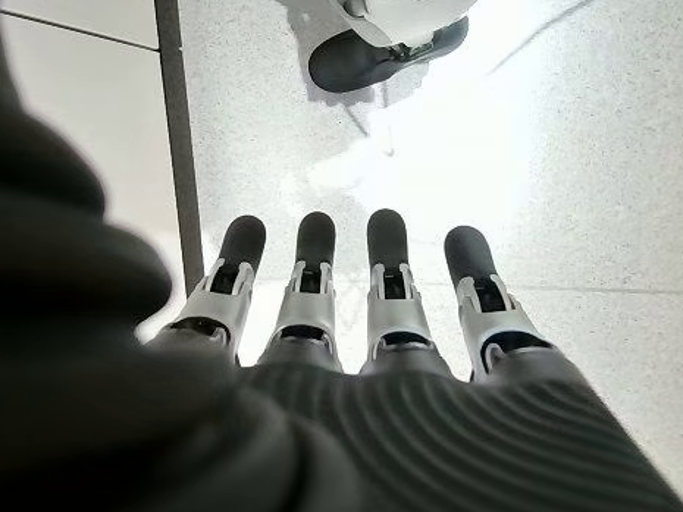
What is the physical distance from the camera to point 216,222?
0.619 m

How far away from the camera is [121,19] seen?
39.2 cm

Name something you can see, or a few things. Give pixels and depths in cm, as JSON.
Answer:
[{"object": "floor", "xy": [647, 100], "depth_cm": 51.0}]

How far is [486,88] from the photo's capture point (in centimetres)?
52.7

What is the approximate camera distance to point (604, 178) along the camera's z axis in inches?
21.35

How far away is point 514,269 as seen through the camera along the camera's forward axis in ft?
1.939

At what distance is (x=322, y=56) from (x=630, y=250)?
44.6cm

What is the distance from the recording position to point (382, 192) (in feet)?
1.906

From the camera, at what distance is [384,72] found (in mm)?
512

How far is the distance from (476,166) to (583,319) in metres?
0.247

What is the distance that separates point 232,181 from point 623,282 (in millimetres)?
523

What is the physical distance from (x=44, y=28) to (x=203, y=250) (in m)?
0.358

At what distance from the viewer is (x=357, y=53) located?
0.496 meters

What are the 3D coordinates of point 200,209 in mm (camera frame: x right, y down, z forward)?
(-202, -68, 612)

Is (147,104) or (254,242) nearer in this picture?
(254,242)

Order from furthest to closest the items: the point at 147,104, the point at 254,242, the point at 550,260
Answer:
the point at 550,260, the point at 147,104, the point at 254,242

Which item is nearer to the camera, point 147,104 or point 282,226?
point 147,104

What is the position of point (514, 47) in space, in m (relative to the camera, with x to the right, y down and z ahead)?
(0.200, -0.242, 0.509)
